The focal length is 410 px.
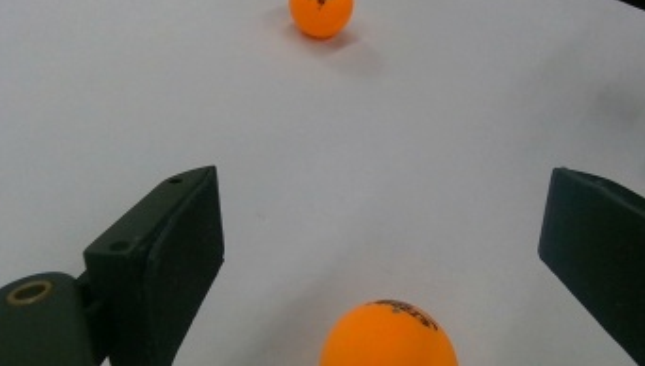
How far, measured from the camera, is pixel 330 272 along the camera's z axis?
0.16m

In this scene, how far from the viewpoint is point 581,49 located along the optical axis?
0.30 metres

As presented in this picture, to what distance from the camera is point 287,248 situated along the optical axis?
6.53 inches

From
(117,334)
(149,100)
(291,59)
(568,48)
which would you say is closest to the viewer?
(117,334)

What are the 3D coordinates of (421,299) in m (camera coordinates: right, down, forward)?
(0.039, 0.045, 0.158)

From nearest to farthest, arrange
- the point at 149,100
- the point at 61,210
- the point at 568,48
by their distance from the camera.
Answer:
1. the point at 61,210
2. the point at 149,100
3. the point at 568,48

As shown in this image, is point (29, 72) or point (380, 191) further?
point (29, 72)

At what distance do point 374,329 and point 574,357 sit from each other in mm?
93

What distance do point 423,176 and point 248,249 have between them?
0.302 feet

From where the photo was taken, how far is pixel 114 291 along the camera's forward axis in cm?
6.6

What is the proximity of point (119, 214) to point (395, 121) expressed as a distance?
0.463 feet

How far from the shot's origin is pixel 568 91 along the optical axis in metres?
0.26

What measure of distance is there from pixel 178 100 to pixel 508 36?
23.8cm

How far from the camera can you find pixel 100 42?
0.777 ft

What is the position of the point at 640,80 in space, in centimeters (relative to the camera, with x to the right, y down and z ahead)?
(22.8, -7.4, 28.2)

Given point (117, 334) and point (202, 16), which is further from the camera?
point (202, 16)

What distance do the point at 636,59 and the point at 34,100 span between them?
15.52 inches

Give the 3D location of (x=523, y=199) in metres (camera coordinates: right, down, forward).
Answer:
(0.099, 0.008, 0.198)

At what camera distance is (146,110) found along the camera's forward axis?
0.677ft

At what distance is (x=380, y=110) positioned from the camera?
0.23 m

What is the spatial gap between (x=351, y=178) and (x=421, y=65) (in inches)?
4.41

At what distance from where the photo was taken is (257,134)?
20.4 cm

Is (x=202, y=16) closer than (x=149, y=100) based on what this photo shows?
No
